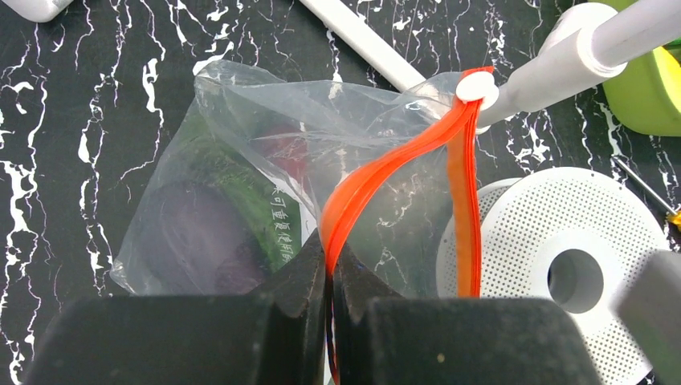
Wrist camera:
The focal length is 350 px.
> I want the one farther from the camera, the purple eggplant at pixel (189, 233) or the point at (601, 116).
point at (601, 116)
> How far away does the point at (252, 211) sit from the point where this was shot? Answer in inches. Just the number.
10.9
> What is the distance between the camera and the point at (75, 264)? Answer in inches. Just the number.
11.8
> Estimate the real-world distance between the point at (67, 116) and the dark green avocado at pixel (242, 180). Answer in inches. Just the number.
7.2
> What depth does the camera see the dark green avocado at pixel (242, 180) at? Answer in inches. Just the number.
10.9
